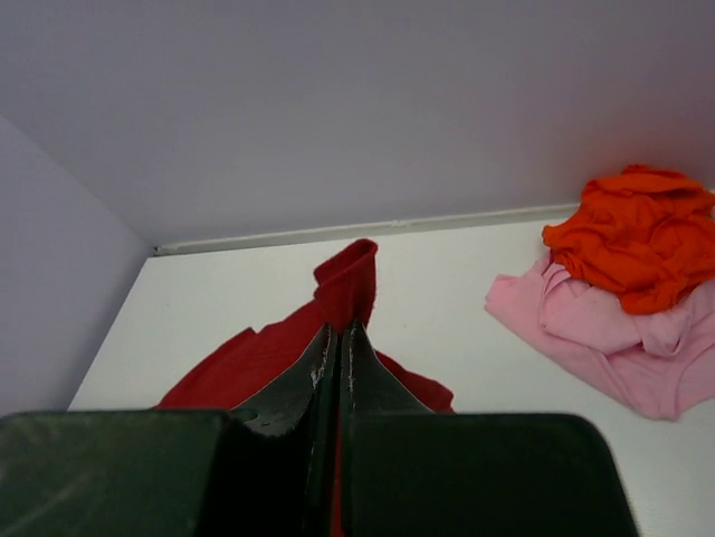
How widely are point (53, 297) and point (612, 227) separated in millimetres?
979

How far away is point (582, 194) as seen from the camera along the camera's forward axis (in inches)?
27.12

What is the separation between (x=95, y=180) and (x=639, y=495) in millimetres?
1016

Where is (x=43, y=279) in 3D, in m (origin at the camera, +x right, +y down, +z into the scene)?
(-0.602, 0.014, 0.830)

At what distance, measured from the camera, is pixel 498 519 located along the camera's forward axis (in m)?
0.029

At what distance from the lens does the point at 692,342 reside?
0.529 metres

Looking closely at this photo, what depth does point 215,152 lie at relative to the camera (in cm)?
75.9

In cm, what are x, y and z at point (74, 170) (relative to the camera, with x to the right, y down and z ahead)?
(-56.1, -19.9, 85.8)

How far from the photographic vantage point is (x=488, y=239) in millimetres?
738

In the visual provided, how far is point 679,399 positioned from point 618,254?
0.190 meters

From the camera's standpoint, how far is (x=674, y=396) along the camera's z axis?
19.93 inches

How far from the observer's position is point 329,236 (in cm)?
87.6

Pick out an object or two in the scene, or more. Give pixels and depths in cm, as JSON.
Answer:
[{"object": "light pink t-shirt", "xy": [609, 330], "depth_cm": 55.4}, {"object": "crumpled bright orange t-shirt", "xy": [637, 229], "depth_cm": 59.5}]

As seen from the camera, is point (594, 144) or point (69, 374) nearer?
point (594, 144)

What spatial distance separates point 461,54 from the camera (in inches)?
21.37

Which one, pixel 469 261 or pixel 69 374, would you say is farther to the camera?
pixel 69 374

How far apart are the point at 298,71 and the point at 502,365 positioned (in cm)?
48.8

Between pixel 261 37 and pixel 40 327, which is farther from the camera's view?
pixel 40 327
